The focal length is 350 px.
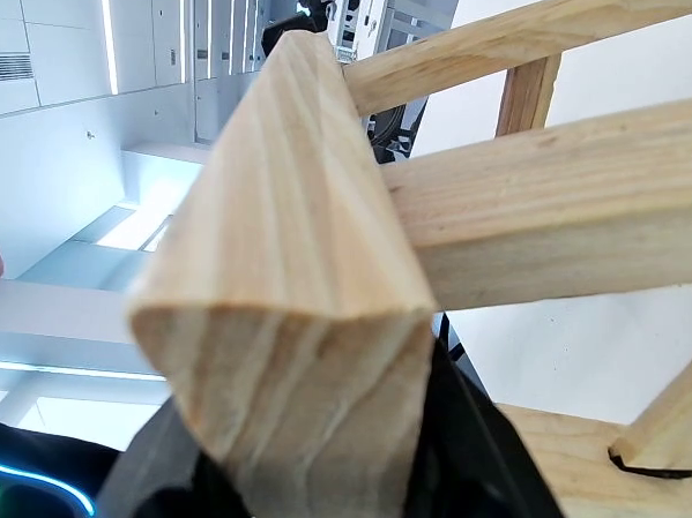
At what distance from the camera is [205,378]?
51mm

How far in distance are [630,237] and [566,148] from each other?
0.079 feet

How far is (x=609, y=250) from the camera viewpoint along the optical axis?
0.07 meters

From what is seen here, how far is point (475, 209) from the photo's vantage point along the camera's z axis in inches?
2.75

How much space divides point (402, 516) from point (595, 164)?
0.253ft

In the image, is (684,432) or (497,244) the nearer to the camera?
(497,244)

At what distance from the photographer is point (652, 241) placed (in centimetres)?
6.5

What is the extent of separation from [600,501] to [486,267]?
0.11 meters

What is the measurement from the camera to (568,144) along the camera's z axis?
7.8cm

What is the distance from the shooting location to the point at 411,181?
81 mm

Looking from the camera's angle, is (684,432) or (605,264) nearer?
(605,264)

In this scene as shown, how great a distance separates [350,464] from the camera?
0.184 feet

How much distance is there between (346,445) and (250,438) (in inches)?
0.62

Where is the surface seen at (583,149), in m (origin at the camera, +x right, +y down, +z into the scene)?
(0.049, -0.022, 0.077)

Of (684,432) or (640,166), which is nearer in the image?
(640,166)

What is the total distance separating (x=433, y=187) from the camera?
0.255ft

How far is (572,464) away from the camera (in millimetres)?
122

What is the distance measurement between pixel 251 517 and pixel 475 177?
3.24 inches

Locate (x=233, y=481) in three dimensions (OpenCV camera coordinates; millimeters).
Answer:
(-19, 39, 57)

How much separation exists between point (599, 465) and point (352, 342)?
131 mm

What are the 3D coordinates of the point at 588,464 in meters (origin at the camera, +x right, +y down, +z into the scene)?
(0.087, 0.073, 0.122)
